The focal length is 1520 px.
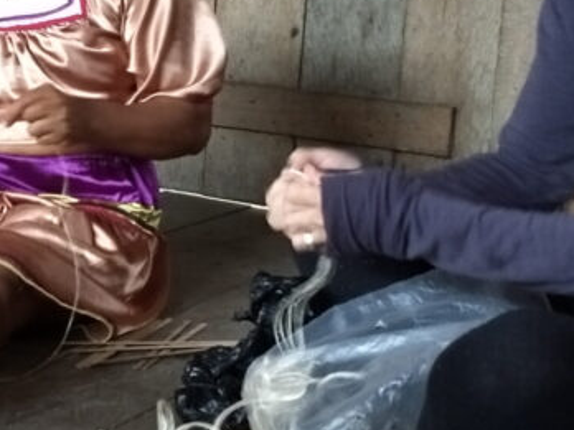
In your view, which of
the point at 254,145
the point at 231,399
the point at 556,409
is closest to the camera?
the point at 556,409

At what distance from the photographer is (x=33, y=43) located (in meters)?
2.37

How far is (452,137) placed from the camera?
3331mm

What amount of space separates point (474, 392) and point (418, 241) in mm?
178

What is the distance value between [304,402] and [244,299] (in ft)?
3.18

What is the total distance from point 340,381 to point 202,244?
1430 mm

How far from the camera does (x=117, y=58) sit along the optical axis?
2421 mm

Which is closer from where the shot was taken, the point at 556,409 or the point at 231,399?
the point at 556,409

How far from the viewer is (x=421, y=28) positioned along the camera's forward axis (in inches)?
131

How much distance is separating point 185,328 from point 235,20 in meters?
1.24

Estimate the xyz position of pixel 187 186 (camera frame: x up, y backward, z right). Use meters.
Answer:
(0.07, -3.72, -0.24)

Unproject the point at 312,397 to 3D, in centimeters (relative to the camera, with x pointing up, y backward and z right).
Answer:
(-21, -173, 3)

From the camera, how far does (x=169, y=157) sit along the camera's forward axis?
2.39 m

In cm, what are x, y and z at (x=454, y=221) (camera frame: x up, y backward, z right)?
(-1, -160, 17)

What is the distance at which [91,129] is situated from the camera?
88.2 inches

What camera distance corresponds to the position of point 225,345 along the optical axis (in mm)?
2329

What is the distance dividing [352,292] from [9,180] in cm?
75

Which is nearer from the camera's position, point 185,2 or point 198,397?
point 198,397

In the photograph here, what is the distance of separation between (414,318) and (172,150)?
70 centimetres

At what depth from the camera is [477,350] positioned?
1.53 meters

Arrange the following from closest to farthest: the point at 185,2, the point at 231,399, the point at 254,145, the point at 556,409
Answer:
the point at 556,409
the point at 231,399
the point at 185,2
the point at 254,145

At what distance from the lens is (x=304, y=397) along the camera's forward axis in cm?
173

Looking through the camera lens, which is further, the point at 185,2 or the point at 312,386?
the point at 185,2
